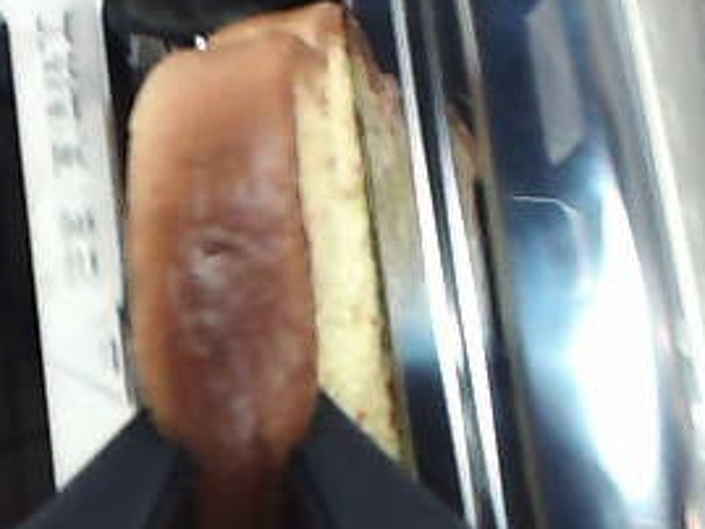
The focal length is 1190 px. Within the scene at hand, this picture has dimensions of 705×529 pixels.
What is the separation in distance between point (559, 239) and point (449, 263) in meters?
0.013

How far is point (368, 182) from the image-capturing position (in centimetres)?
15.1

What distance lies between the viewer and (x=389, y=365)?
15.1cm

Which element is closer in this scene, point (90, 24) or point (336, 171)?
point (336, 171)

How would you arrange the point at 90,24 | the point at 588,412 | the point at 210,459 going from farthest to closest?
1. the point at 90,24
2. the point at 588,412
3. the point at 210,459

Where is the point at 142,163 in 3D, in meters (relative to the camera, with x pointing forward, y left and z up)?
(0.109, 0.019, 0.009)

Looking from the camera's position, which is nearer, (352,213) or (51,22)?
(352,213)

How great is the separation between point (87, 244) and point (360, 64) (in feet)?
0.161

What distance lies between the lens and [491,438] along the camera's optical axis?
0.148 m

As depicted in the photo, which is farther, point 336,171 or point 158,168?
point 336,171

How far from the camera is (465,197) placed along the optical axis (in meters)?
0.147

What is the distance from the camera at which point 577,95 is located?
14.3 cm

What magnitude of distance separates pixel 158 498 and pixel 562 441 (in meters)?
0.061

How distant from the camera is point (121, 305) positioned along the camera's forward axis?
16.8cm

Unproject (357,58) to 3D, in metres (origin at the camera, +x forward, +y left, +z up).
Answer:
(0.152, -0.001, 0.026)

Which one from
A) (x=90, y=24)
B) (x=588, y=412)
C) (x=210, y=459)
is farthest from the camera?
(x=90, y=24)

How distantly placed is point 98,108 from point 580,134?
69mm

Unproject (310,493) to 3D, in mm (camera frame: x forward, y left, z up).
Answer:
(102, 4, -19)

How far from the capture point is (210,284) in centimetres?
10.5

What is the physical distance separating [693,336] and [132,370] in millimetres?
75

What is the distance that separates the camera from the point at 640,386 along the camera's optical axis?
0.143 metres

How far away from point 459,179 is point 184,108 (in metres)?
0.048

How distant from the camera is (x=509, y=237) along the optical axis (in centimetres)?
14.6
